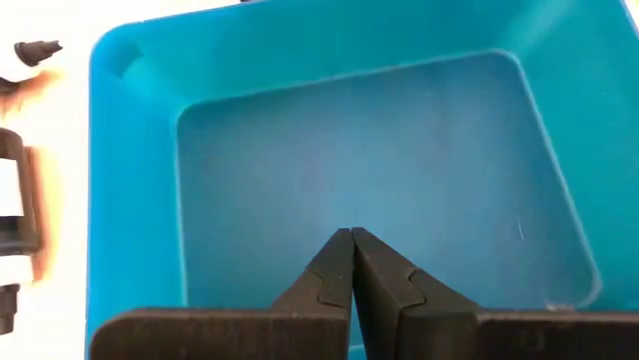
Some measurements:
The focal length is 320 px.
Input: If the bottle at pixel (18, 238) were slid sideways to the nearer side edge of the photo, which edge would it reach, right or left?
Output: Left
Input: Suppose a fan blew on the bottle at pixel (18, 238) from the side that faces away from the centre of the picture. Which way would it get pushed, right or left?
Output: Right
